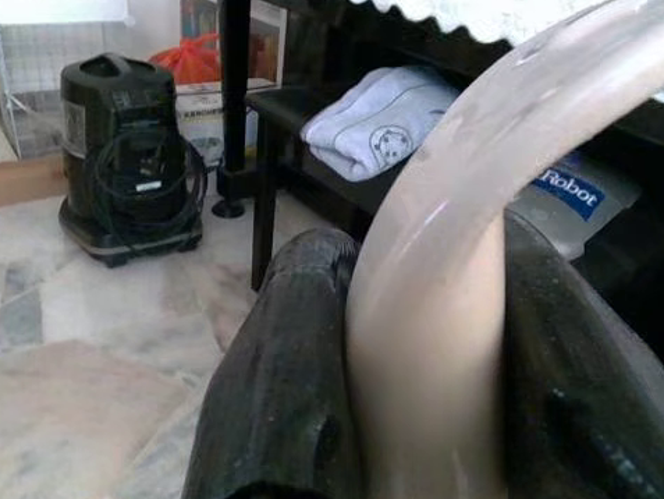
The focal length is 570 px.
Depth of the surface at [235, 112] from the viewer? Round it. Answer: 135 centimeters.
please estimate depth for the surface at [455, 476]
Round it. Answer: 7 centimeters.
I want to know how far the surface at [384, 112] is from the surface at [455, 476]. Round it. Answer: 77 centimeters.
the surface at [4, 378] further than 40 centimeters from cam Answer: Yep.
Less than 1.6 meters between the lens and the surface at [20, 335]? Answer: Yep.
